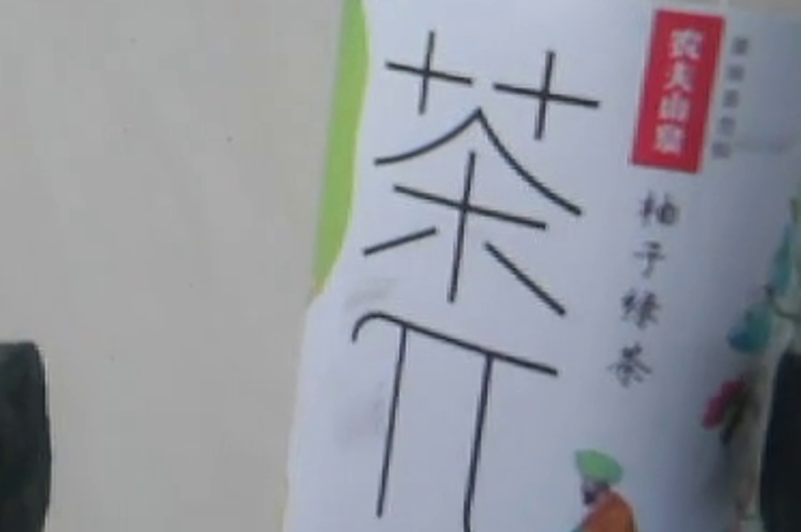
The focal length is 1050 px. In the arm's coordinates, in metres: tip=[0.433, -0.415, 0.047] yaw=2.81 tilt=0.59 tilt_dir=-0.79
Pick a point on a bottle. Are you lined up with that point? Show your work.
Bottle: pixel (600, 50)
Where the gripper would land: (438, 415)
Gap right in the image ≈ 0.017 m
Gap up in the image ≈ 0.043 m
Image right, in the arm's axes = (cos(yaw), sin(yaw)) = (cos(2.81), sin(2.81)) = (-0.946, 0.326)
Image up, in the arm's axes = (-sin(yaw), cos(yaw)) = (-0.326, -0.946)
Move = gap right × image right + gap up × image up = 0.017 × (-0.946, 0.326) + 0.043 × (-0.326, -0.946) = (-0.030, -0.035) m
New position = tip + move = (0.433, -0.415) + (-0.030, -0.035) = (0.403, -0.450) m
Distance to move = √((-0.030)² + (-0.035)²) = 0.046 m
Lined up (within 0.02 m)? 0.046 ≥ 0.02, so no
